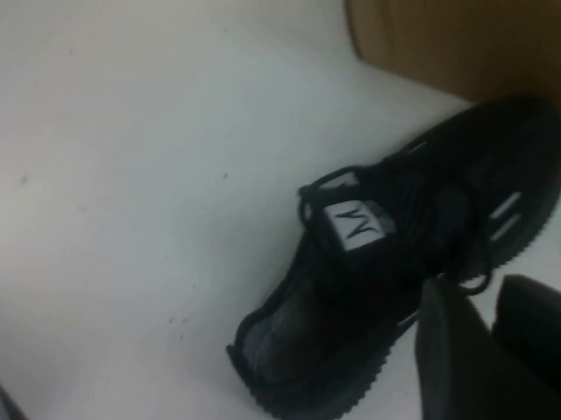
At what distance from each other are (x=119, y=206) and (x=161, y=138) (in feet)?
0.236

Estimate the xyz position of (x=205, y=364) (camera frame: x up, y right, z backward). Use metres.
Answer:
(-0.104, -0.047, -0.369)

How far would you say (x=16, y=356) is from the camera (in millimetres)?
412

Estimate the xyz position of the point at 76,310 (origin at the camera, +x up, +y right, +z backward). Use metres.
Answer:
(-0.074, -0.154, -0.416)

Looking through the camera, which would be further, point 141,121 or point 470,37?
point 141,121

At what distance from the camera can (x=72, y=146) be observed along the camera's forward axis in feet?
1.635

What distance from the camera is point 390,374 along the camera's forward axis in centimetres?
33.6

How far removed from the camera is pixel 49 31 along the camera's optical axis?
590 mm

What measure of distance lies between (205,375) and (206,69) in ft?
0.917

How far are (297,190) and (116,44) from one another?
10.91 inches

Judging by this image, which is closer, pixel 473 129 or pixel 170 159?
pixel 473 129

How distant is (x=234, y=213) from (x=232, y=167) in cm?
4.3

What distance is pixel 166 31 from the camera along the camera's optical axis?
1.752 feet

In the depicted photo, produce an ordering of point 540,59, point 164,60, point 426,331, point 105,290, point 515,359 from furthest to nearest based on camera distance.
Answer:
point 164,60 > point 105,290 > point 540,59 > point 426,331 > point 515,359

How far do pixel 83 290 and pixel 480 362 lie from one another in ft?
1.289

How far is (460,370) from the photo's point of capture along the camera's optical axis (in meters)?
0.074

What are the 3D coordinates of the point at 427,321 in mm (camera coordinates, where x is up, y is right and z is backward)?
(-23, 33, -115)

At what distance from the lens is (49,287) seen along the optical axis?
43.3cm

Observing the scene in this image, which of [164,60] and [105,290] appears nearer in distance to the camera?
[105,290]

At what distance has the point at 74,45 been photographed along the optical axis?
56.7cm

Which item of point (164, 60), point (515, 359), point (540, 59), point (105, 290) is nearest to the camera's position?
point (515, 359)

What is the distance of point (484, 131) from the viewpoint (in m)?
0.341

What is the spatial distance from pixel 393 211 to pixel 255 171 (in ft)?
0.486
